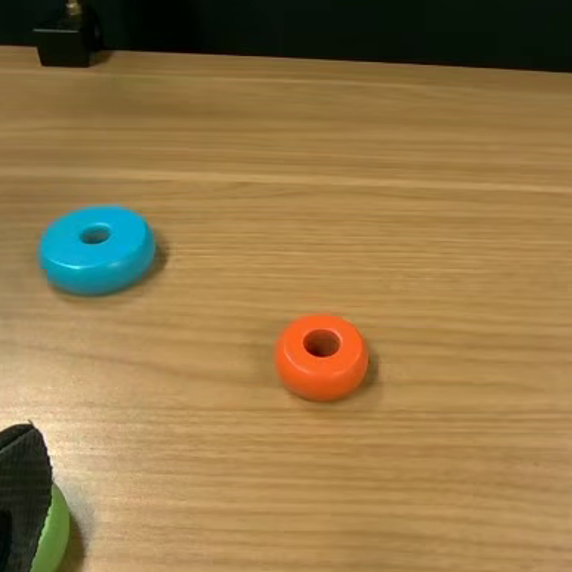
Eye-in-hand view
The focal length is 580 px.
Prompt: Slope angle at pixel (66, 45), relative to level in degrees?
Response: 79

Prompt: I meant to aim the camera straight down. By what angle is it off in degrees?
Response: 47

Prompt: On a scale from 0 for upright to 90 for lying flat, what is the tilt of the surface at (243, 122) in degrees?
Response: 90

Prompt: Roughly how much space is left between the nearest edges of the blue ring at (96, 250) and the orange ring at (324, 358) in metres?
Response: 0.094

